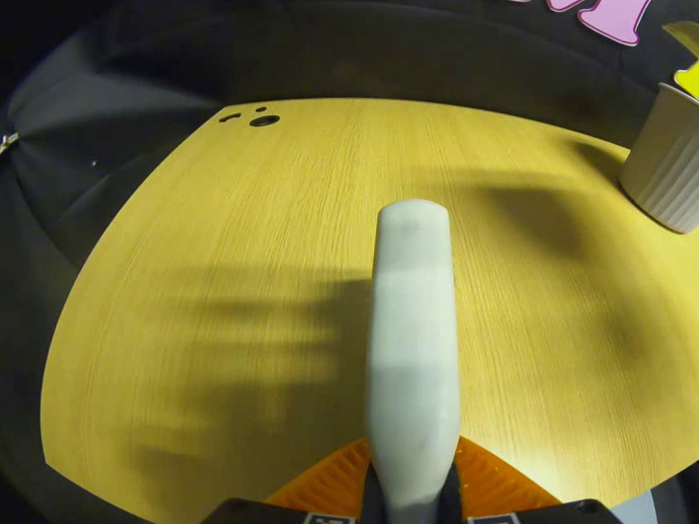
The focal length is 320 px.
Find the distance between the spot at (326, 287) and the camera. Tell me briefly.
22.7 cm, roughly.

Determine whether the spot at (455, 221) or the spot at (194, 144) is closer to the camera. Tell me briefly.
Looks like the spot at (455, 221).

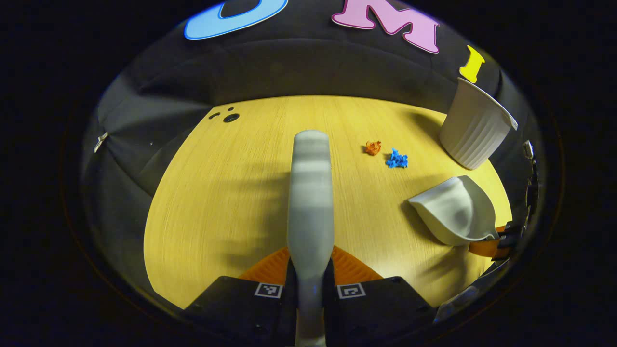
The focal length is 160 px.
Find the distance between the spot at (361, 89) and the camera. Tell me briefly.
41.4 cm, roughly.

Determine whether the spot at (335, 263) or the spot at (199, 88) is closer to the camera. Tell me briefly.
Looks like the spot at (335, 263).

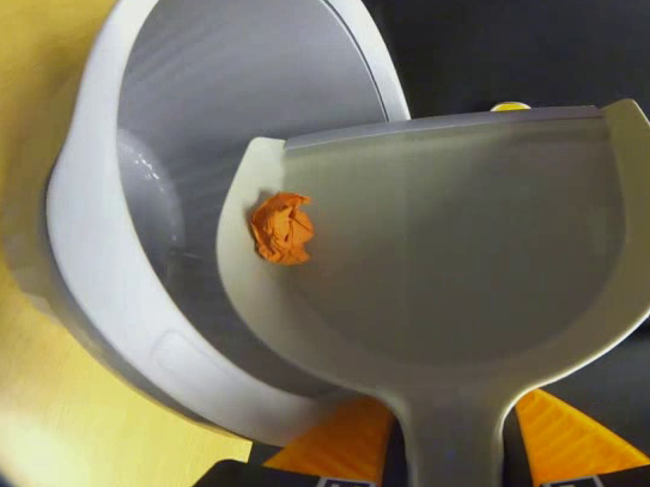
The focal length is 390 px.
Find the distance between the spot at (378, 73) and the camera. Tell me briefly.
22.6 cm, roughly.

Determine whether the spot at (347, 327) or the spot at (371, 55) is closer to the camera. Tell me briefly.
Looks like the spot at (347, 327).

